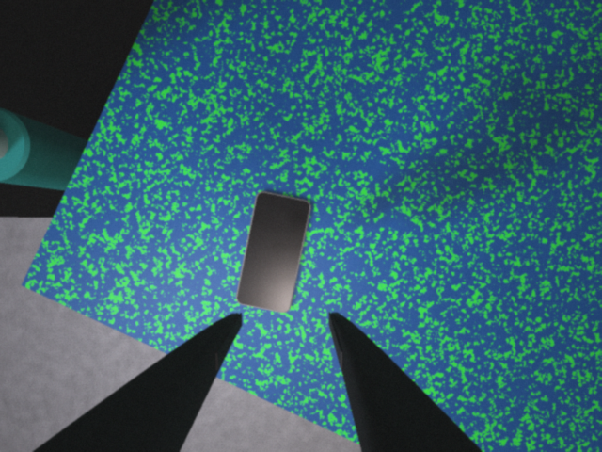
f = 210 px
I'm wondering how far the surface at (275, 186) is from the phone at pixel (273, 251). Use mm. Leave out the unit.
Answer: 85
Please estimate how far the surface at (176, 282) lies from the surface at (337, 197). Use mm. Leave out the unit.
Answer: 242
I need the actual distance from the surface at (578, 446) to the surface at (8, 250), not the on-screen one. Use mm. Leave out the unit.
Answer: 2082
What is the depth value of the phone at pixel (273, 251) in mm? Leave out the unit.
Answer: 276
